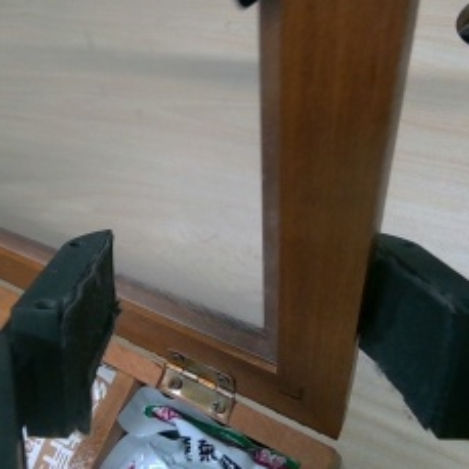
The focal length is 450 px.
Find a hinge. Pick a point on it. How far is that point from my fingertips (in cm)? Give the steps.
Where the fingertips would meet: at (230, 265), depth ≈ 11.2 cm
Hinge: at (195, 381), depth ≈ 13.7 cm
Ahead = object depth − fingertip depth = 13.7 − 11.2 = 2.5 cm
Right of the fingertips ≈ -0.9 cm
Down from the fingertips ≈ 3.8 cm
Straight-line distance = √(ahead² + right² + down²) = √(2.5² + (-0.9)² + 3.8²) = 4.6 cm
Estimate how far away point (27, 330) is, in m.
0.066
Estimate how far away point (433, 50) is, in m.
0.236
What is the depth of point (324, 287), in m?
0.078
